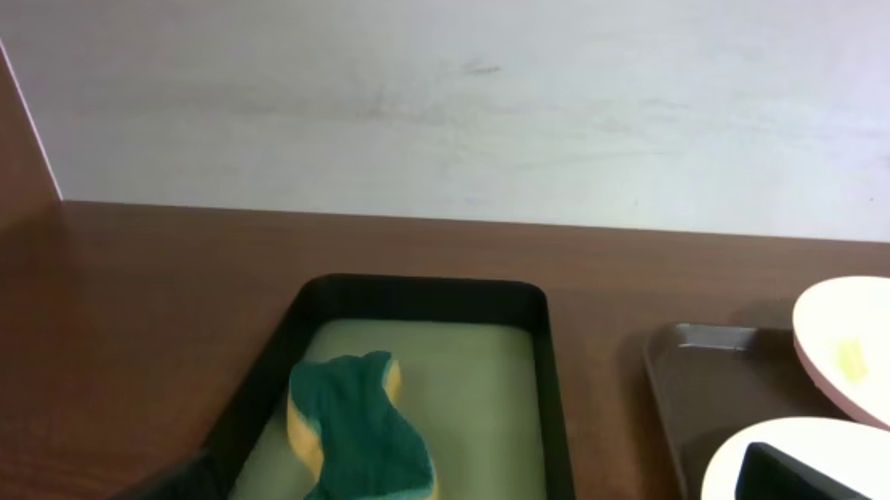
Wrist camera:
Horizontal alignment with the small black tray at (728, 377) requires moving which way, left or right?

My answer: right.

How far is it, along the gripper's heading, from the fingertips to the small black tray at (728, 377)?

Approx. 0.249 metres.

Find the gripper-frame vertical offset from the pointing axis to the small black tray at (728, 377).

Go 0.156 metres down.

